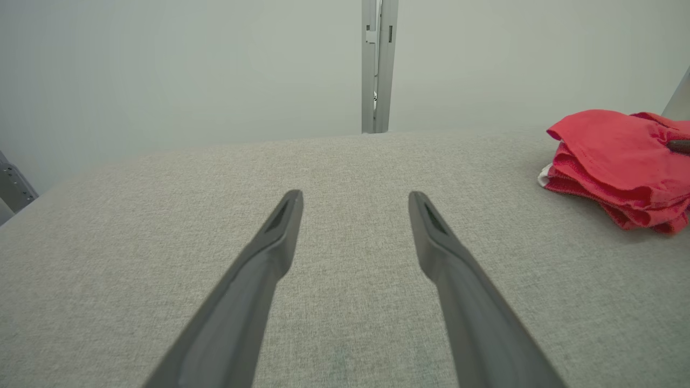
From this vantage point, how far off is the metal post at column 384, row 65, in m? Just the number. 0.649
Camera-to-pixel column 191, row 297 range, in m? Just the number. 0.187
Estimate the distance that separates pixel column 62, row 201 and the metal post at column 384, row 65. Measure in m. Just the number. 0.644
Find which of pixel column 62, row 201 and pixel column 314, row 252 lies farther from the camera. pixel column 62, row 201
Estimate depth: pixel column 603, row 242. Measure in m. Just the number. 0.215
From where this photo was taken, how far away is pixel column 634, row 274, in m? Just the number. 0.191
